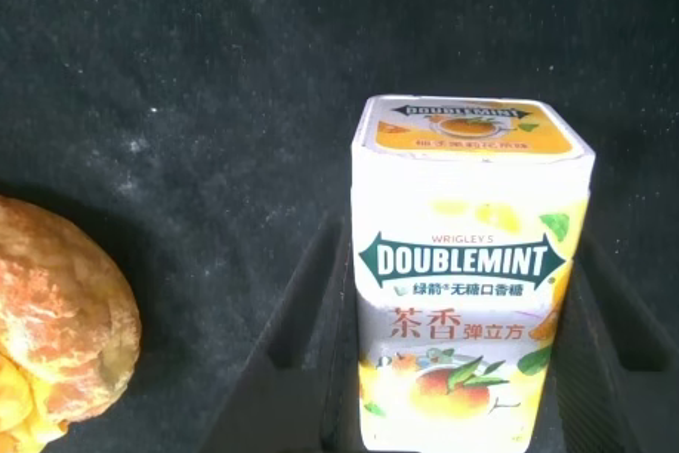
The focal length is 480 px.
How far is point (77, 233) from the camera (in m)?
0.127
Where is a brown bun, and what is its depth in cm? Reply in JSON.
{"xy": [36, 284], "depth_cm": 11.1}
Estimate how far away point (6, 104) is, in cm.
11.0
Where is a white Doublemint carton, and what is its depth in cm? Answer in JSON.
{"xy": [472, 166], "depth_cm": 8.1}
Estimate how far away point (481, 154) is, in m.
0.082
